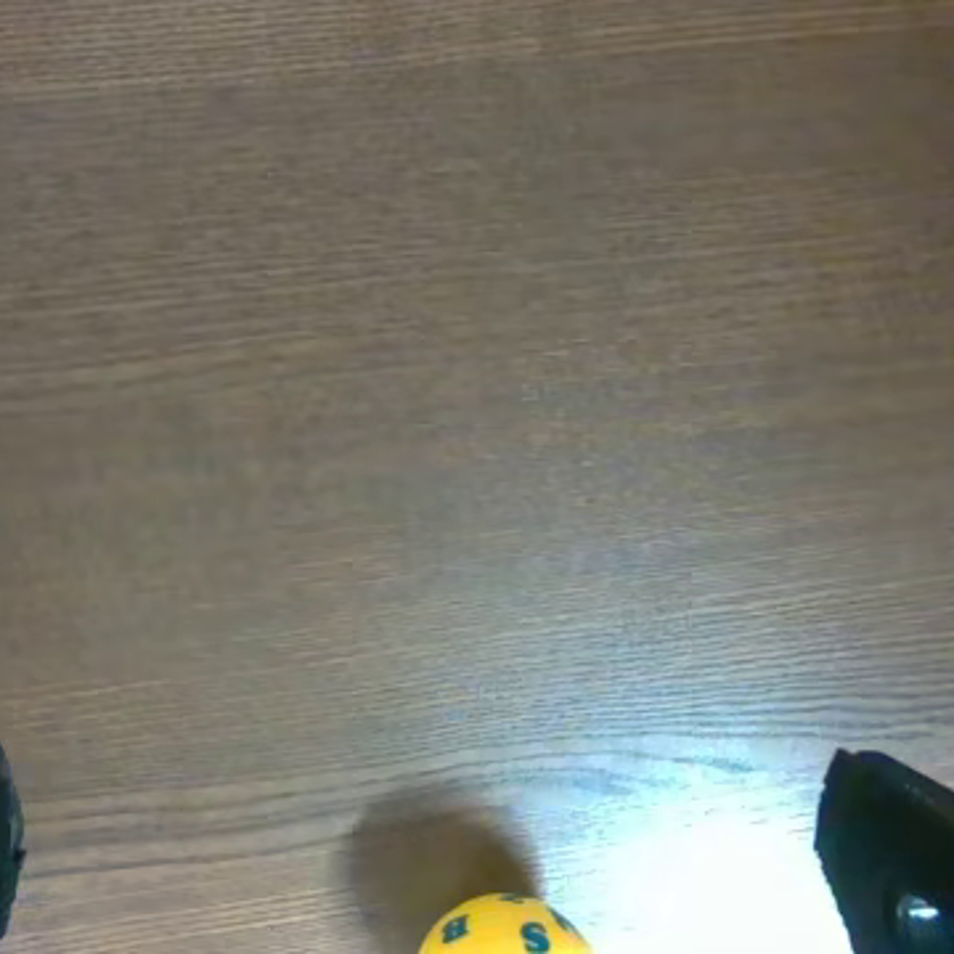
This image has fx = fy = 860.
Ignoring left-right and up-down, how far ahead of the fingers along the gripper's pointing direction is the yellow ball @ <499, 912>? approx. 13.1 cm
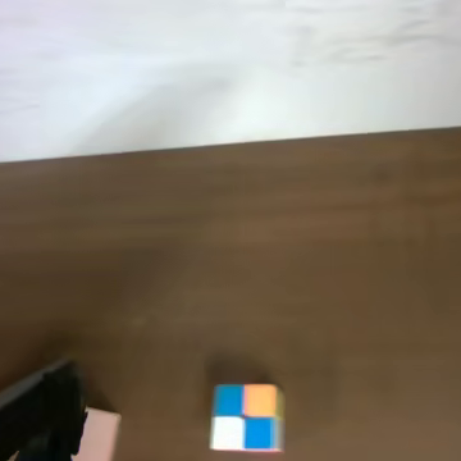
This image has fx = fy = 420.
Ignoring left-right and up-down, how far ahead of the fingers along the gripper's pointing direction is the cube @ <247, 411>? approx. 17.3 cm
